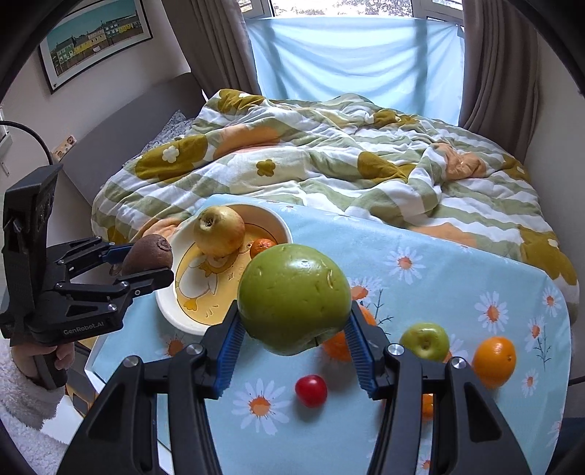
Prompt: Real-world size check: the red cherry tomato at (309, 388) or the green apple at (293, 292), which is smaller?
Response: the red cherry tomato

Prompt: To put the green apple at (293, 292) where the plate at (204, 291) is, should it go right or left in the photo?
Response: left

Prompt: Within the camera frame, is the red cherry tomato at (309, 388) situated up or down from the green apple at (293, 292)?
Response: down

